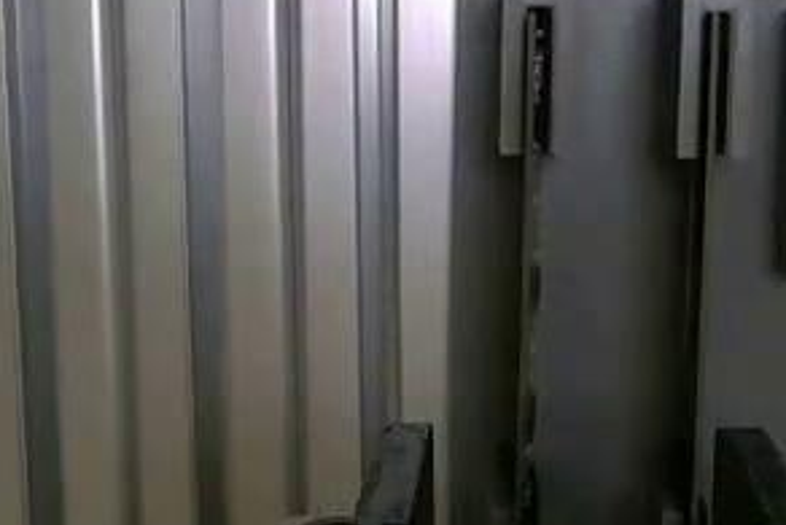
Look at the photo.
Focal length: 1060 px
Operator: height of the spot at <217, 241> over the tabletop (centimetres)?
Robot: 0.0 centimeters
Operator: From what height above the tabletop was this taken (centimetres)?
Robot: 24.5 centimeters
